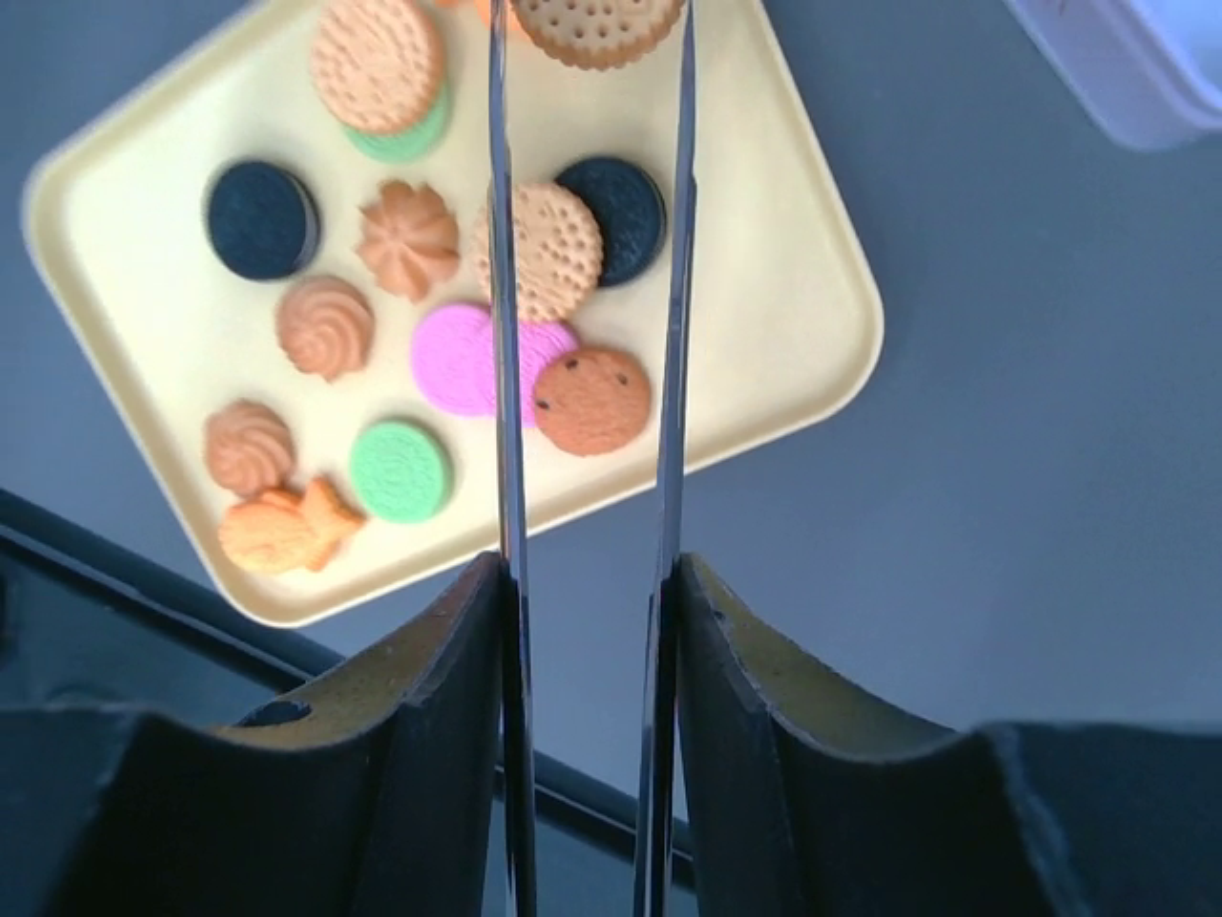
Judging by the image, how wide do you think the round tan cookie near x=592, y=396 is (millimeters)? 42 millimeters.
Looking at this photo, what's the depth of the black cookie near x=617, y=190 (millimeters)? 257 millimeters.
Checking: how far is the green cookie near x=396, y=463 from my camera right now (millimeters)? 306 millimeters.
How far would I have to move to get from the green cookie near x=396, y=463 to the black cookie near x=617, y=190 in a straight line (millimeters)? 139 millimeters.
